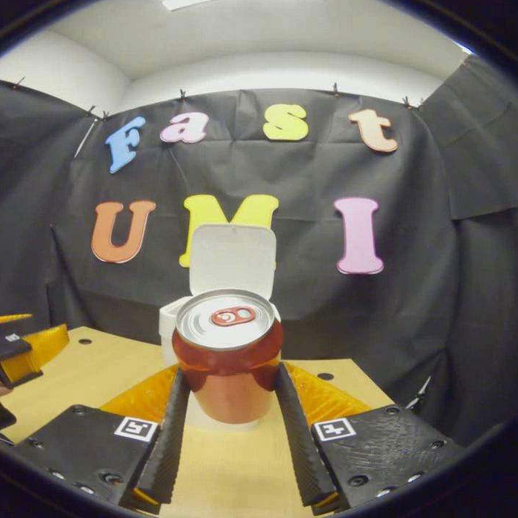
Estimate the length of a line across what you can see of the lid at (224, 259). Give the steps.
True span ≈ 19.0 cm
Endpoints: (191, 257), (274, 263)
Span in pixels = sqrt((274 - 191)^2 + (263 - 257)^2) = 83 px
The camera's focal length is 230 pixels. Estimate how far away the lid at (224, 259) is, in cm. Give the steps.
Distance from the camera = focal length * true span / span in pixels = 230 * 19.0 / 83 = 52.7 cm
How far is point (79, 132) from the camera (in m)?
0.90
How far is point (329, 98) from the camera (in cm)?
77.4
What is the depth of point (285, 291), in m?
0.78
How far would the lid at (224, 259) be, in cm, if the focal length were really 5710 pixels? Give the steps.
Distance from the camera = focal length * true span / span in pixels = 5710 * 19.0 / 83 = 1307.1 cm
